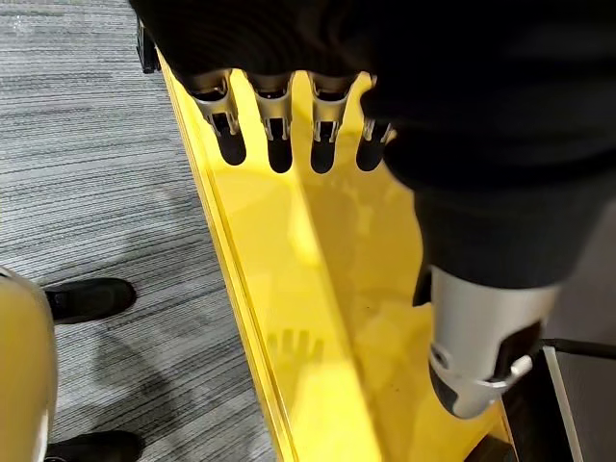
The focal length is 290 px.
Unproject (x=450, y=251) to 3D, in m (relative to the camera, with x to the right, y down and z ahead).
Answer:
(0.028, 0.003, 0.061)

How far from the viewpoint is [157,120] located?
642mm

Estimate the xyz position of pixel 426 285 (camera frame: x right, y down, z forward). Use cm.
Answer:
(3.1, 1.3, 8.1)

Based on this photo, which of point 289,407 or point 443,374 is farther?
point 289,407

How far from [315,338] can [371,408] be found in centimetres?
11.8

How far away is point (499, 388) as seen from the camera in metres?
0.071

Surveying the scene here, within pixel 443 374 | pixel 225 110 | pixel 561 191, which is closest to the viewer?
pixel 561 191

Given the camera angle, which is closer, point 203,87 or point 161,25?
point 161,25

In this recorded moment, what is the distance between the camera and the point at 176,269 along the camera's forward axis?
0.612 m

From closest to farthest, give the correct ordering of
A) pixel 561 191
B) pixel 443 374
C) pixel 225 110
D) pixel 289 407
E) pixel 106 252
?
pixel 561 191, pixel 443 374, pixel 225 110, pixel 289 407, pixel 106 252

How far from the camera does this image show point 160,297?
59.1 cm

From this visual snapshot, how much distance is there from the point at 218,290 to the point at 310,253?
0.383 metres

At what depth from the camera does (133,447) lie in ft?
1.663

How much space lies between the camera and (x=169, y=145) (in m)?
0.645

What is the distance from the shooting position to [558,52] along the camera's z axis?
39mm

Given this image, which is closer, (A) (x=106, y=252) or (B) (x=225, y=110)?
(B) (x=225, y=110)

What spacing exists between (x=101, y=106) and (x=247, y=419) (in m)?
0.735

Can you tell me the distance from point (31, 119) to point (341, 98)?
28.53 inches

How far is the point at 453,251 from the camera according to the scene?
0.060 metres

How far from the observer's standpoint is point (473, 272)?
0.197 feet

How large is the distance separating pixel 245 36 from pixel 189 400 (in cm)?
69.0

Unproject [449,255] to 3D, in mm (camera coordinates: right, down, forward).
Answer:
(28, 4, 62)

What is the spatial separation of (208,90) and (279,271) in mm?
235
